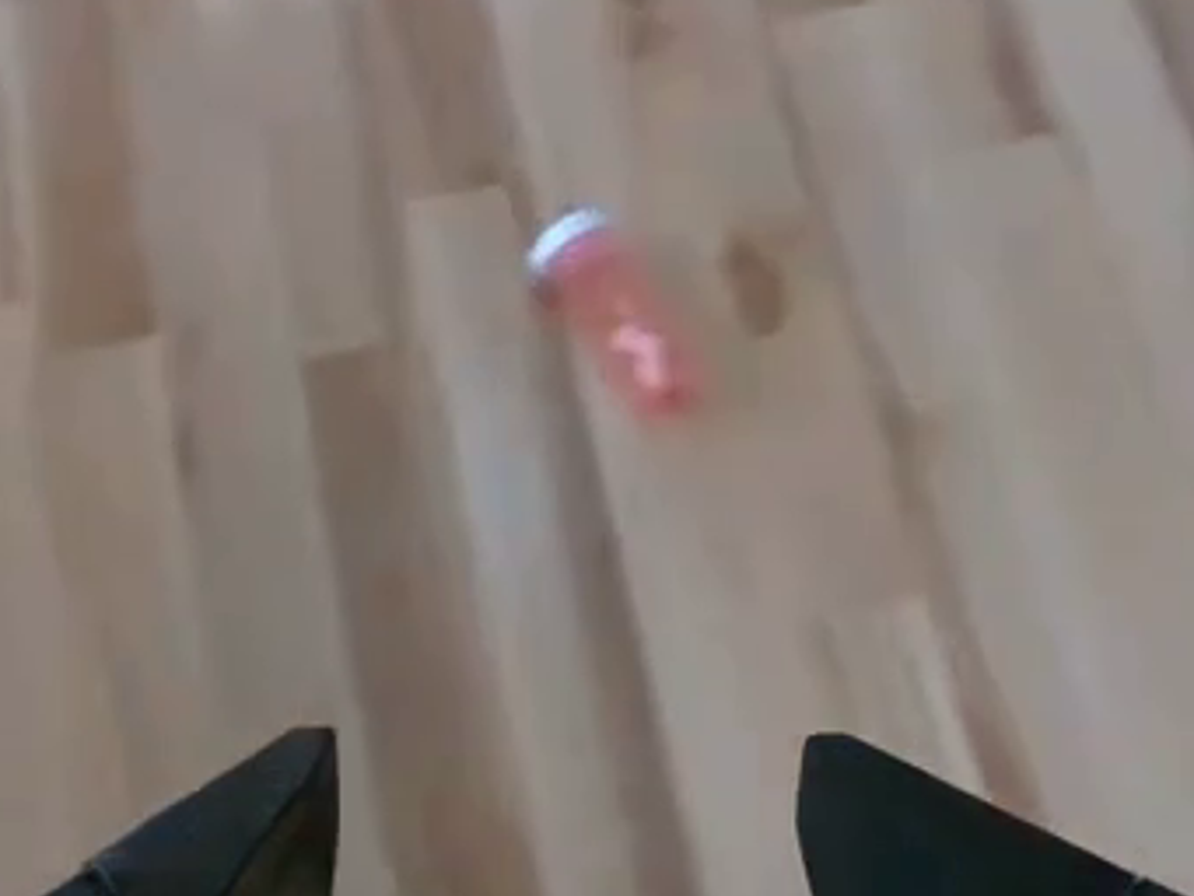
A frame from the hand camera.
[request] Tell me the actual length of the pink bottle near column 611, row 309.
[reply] 7.0 cm
